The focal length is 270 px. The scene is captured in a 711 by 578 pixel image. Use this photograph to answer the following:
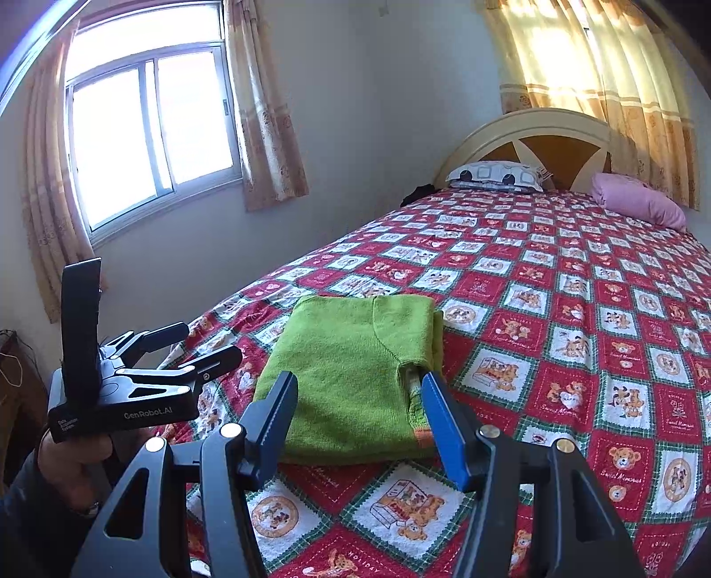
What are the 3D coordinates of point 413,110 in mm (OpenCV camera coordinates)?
(429, -1508, 1680)

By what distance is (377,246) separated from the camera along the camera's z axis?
754mm

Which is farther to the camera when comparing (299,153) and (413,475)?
(299,153)

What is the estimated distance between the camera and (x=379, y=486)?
211 mm

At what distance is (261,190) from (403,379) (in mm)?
1423

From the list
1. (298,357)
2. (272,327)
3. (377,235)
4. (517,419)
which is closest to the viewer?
(517,419)

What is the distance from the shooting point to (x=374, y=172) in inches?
78.24

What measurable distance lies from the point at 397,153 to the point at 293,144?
96.9 centimetres

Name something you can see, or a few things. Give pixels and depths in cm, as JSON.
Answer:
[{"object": "folded green garment", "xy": [351, 378], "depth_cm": 28.4}]

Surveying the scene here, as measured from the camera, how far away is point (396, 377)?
0.271m

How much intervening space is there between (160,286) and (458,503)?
4.847 ft

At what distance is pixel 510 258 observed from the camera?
54.0cm

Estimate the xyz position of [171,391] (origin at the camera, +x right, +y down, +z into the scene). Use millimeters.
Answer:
(-104, 47, 121)

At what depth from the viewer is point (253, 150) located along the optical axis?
4.073ft

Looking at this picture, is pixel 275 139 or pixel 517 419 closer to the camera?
pixel 517 419

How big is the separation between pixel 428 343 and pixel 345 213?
174.2cm

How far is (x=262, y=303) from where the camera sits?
21.83 inches

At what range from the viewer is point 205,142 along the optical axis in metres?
1.155
